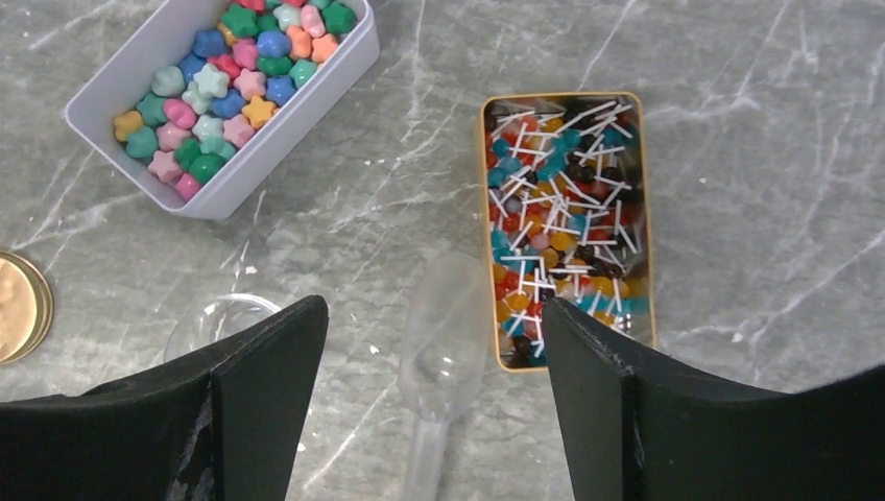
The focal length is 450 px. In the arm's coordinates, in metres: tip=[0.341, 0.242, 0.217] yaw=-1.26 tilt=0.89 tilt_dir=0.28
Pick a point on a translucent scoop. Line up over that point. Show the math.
Translucent scoop: pixel (450, 308)
Going straight down, the gripper lands at: (435, 276)
Error right in the image ~ 0.012 m
Error up in the image ~ -0.025 m
Image right, in the arm's axes = (cos(yaw), sin(yaw)) = (cos(-1.26), sin(-1.26)) = (0.306, -0.952)
Image up, in the arm's axes = (-sin(yaw), cos(yaw)) = (0.952, 0.306)
Move = error right * image right + error up * image up = 0.012 * (0.306, -0.952) + (-0.025) * (0.952, 0.306) = (-0.020, -0.019) m
Goal = tip + move = (0.341, 0.242) + (-0.020, -0.019) = (0.321, 0.223) m
Length of the move = sqrt((-0.020)**2 + (-0.019)**2) = 0.028 m
Lined up to begin with (within 0.02 m)? 0.028 >= 0.02, so no
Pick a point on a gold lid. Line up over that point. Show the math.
Gold lid: pixel (26, 294)
Going straight down, the gripper lands at: (435, 276)
Error right in the image ~ -0.297 m
Error up in the image ~ -0.013 m
Image right, in the arm's axes = (cos(yaw), sin(yaw)) = (cos(-1.26), sin(-1.26)) = (0.306, -0.952)
Image up, in the arm's axes = (-sin(yaw), cos(yaw)) = (0.952, 0.306)
Move = error right * image right + error up * image up = -0.297 * (0.306, -0.952) + (-0.013) * (0.952, 0.306) = (-0.103, 0.279) m
Goal = tip + move = (0.341, 0.242) + (-0.103, 0.279) = (0.238, 0.521) m
Length of the move = sqrt((-0.103)**2 + 0.279**2) = 0.297 m
Lined up to begin with (within 0.02 m)? 0.297 >= 0.02, so no
